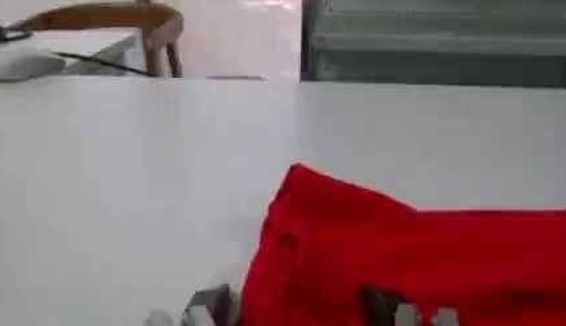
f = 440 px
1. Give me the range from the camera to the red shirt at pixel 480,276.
The red shirt at pixel 480,276 sits about 21.7 centimetres away.
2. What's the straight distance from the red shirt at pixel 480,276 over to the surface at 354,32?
Roughly 112.4 centimetres in a straight line.
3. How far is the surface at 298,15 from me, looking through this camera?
That's 178.8 centimetres.
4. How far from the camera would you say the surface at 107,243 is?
It's roughly 26.4 centimetres from the lens.
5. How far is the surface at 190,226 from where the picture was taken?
About 28.0 centimetres.
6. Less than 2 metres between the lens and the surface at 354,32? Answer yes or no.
yes
